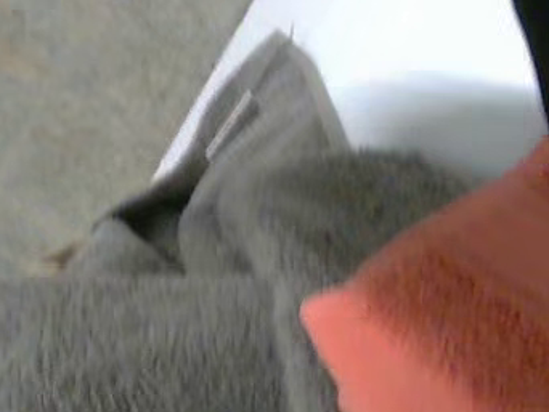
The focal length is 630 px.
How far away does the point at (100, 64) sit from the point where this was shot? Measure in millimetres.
529 millimetres, roughly.
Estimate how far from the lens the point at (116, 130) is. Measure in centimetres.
Around 55.1 centimetres.
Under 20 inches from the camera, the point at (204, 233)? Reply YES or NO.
YES
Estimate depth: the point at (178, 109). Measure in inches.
Somewhere near 22.2 inches.
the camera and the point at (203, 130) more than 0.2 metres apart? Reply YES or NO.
YES
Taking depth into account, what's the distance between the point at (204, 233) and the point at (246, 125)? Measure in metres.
I'd say 0.087 metres.
